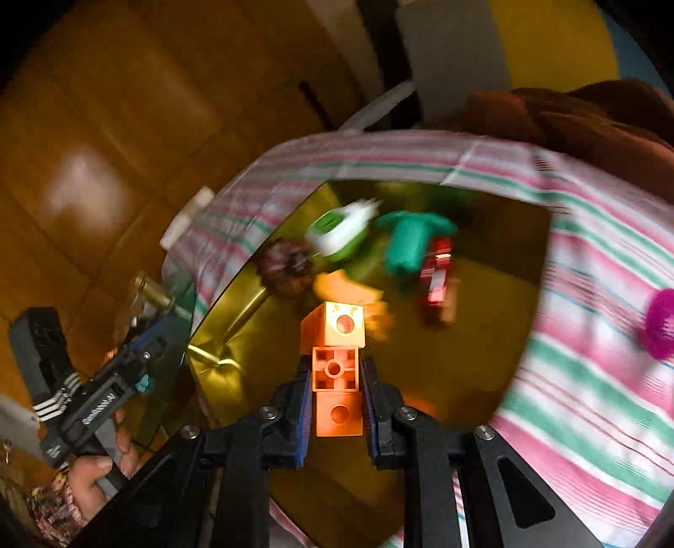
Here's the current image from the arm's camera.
**Depth of the spot at 274,156 from the viewer (centimetres)? A rough figure will do. Write numbers in words.**
sixty-nine centimetres

**What's the 3D distance the spot at 463,450 to the spot at 445,396 (centimetres)? A rough figure will do. Write numbers in words.**
eleven centimetres

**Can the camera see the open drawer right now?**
no

**Find the gold tray and give the pixel.**
464,371

